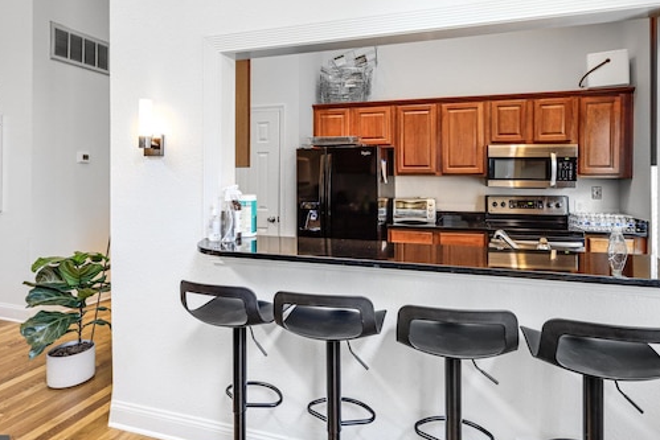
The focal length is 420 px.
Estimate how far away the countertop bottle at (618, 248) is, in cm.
154.8
